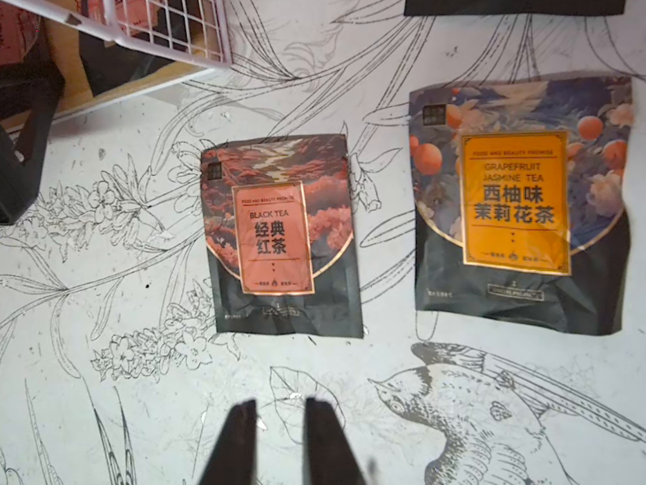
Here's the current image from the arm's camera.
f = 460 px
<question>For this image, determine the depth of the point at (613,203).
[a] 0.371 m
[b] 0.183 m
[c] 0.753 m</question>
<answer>b</answer>
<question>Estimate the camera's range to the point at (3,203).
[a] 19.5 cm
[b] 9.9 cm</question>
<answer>a</answer>
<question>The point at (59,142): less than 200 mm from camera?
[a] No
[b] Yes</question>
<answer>a</answer>
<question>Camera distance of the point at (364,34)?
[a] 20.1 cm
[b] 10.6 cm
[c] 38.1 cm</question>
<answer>a</answer>
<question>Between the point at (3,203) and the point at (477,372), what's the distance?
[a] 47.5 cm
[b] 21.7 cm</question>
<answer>b</answer>
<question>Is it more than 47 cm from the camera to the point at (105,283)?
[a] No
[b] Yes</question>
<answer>a</answer>
